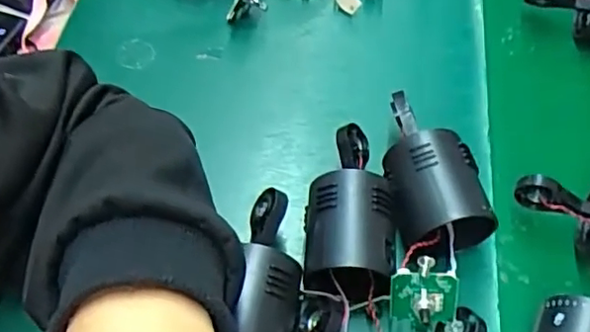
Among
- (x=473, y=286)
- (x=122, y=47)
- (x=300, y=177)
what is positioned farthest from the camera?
(x=122, y=47)

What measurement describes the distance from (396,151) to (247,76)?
146 millimetres

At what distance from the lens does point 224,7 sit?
506mm

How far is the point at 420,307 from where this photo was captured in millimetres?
331

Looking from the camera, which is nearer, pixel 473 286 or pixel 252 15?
pixel 473 286

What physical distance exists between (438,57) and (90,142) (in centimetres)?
30.6

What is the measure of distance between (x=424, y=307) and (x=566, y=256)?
0.145 meters

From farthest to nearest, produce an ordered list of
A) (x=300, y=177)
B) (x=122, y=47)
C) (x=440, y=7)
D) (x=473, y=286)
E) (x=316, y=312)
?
(x=440, y=7), (x=122, y=47), (x=300, y=177), (x=473, y=286), (x=316, y=312)

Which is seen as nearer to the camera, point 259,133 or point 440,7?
point 259,133

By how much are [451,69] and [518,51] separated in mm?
113

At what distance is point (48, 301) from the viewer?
248mm

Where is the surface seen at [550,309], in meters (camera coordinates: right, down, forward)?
(0.146, 0.082, 0.348)

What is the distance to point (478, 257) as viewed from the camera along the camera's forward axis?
392 millimetres

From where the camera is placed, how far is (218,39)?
484 millimetres

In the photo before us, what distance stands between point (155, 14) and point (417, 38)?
0.217 metres

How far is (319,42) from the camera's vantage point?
0.493m

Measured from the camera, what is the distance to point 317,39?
49.6 centimetres

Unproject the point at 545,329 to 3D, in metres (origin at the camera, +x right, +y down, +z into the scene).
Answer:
(0.141, 0.092, 0.342)

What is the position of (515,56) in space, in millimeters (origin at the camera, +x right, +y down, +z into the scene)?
(206, -102, 569)

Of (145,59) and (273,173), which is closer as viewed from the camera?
(273,173)

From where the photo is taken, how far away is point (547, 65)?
1.855ft

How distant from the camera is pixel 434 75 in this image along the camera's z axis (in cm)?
48.5

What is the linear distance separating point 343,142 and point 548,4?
24.9cm
